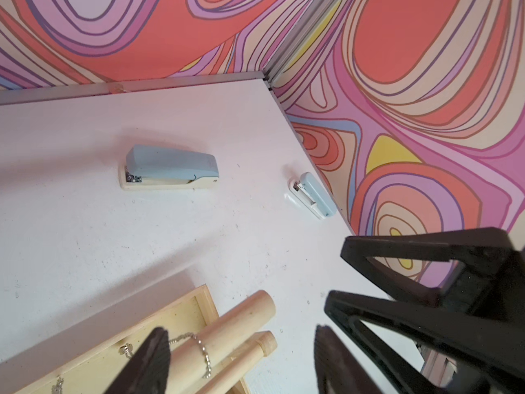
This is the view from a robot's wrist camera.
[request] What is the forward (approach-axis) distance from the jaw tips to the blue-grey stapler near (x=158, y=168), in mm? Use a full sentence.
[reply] Along where the gripper points, the separation between its tips and the blue-grey stapler near (x=158, y=168) is 290 mm.
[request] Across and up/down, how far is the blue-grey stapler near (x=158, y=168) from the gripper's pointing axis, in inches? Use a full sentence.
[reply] To line the gripper up with the blue-grey stapler near (x=158, y=168) in its own frame, it should move 4.4 in to the left and 2.4 in down.
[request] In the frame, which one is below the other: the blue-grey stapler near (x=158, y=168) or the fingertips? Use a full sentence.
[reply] In the frame, the fingertips are below the blue-grey stapler near (x=158, y=168).
